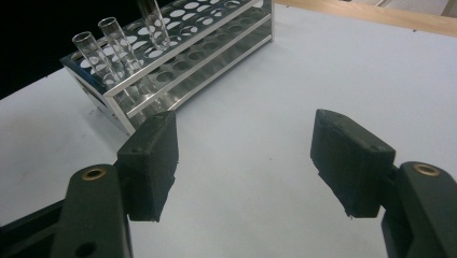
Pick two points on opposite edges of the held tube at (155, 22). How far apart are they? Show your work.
Actual span ≈ 1.6 cm
Endpoints: (146, 26), (163, 20)
Span in pixels = √((163 - 146)² + (26 - 20)²) = 18 px
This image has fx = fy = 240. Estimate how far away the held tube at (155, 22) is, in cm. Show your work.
Distance from the camera = focal length × actual span / span in pixels = 240 × 1.6 / 18 = 21.3 cm
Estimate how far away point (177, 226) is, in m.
0.186
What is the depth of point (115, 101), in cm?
20.6
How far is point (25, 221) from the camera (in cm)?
6.2
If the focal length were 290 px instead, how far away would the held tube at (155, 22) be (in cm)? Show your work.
Distance from the camera = focal length × actual span / span in pixels = 290 × 1.6 / 18 = 25.8 cm
